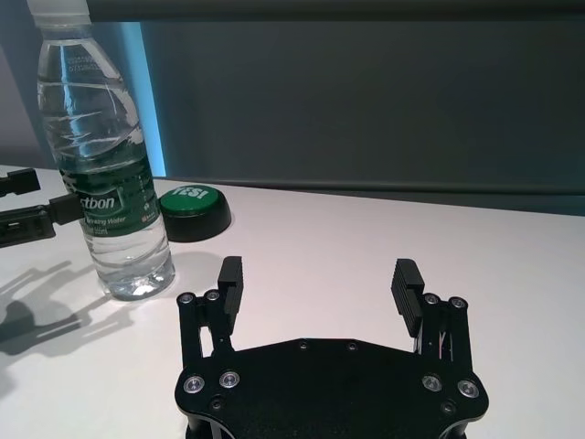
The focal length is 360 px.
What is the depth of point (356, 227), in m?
0.416
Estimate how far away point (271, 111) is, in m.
0.760
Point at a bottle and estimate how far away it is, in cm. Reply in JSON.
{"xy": [105, 165], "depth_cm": 25.3}
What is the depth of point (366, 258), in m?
0.365
